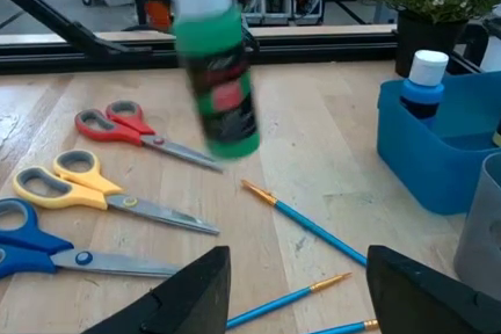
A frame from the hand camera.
Input: If you cropped inward from the right edge of this photo, which would be cut off first, the green bottle at 207,27 or the blue paint bottle at 423,88?
Output: the blue paint bottle
Input: From the camera's view, if a tape measure were pulled out from the yellow-handled scissors to reach the gripper, which way would it extend, right or left?
Output: right
Input: If this photo were mirrored by mistake, on which side of the yellow-handled scissors would the green bottle at 207,27 appear, right or left?
Output: left
Input: If the green bottle at 207,27 were put where the yellow-handled scissors is and the yellow-handled scissors where the green bottle at 207,27 is, would the yellow-handled scissors be moving toward the camera?
Output: yes
Input: If you stood in front of the camera looking at it, would the blue paint bottle at 423,88 be on your right?
Output: no
Input: If this were one lens of a stereo pair, which would show the smaller disparity between left and right images: the green bottle at 207,27 or the yellow-handled scissors?
Output: the yellow-handled scissors
